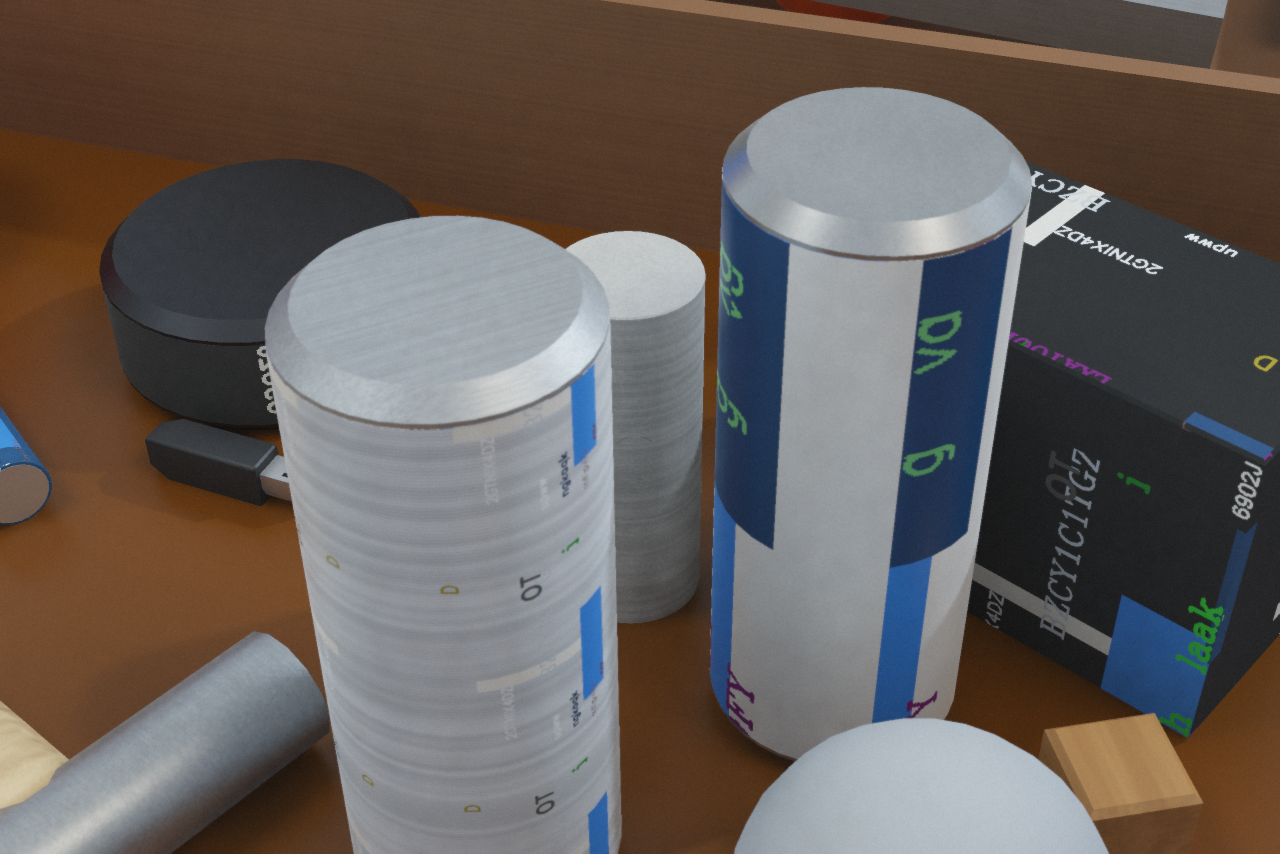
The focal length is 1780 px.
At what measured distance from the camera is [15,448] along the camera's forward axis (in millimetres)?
427

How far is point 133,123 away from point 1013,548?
323 millimetres

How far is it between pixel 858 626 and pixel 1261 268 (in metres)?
0.121

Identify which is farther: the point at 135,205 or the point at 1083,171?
the point at 135,205

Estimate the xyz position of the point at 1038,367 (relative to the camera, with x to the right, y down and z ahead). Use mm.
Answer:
(79, -12, 354)

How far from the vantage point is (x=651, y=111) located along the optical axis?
49.9 centimetres

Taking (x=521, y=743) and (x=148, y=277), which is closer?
(x=521, y=743)

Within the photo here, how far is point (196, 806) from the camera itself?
34.5 cm

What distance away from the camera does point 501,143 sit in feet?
1.712

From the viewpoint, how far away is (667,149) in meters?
0.505

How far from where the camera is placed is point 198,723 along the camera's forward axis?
1.142 feet

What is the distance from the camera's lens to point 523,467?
264 millimetres

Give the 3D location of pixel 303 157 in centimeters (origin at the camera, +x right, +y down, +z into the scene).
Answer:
(-10.4, -8.3, 54.8)

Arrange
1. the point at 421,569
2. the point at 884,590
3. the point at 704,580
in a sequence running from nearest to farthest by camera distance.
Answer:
the point at 421,569, the point at 884,590, the point at 704,580

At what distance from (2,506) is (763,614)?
195 millimetres

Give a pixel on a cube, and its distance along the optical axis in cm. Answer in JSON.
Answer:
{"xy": [1127, 783], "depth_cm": 33.8}

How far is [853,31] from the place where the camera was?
46.7 centimetres

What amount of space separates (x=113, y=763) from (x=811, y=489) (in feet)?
0.469
